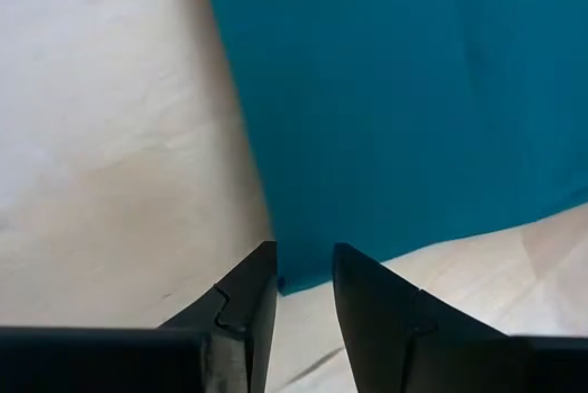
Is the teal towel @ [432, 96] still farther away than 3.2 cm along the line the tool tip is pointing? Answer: yep
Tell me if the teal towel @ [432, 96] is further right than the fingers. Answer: yep
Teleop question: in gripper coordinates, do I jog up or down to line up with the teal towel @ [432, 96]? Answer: up
